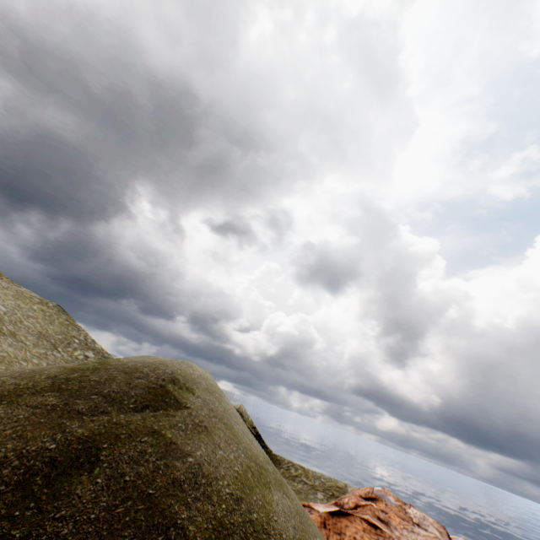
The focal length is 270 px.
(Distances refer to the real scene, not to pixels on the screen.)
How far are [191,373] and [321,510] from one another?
40.5 ft

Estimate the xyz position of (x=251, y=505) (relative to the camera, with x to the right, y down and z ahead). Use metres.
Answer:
(-0.41, 5.08, 5.82)

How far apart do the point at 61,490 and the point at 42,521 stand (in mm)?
484

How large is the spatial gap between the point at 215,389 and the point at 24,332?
2823 cm

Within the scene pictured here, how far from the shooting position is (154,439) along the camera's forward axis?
5.96m

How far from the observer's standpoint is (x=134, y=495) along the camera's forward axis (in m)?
4.77

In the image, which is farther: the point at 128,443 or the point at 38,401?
the point at 38,401

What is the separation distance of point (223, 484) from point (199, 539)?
1.21 metres

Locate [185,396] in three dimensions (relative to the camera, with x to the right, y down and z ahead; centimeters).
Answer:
(-245, 365, 780)

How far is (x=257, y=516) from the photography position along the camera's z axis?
5.70 meters

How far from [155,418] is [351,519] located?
13160 mm

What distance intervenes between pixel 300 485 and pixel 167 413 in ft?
75.3

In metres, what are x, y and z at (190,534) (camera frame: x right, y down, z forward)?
(-1.35, 4.46, 4.55)

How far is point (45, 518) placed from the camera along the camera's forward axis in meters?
4.14

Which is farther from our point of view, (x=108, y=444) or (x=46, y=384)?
(x=46, y=384)

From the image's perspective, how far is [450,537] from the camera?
1060 inches

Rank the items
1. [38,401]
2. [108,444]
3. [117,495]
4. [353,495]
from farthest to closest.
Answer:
[353,495], [38,401], [108,444], [117,495]

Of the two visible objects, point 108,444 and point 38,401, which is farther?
point 38,401

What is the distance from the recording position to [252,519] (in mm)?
5547

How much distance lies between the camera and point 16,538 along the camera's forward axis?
3830 mm

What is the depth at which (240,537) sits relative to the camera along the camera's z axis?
16.5ft

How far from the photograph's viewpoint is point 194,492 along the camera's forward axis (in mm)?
5258

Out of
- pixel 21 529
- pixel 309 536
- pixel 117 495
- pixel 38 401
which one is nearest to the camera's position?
pixel 21 529
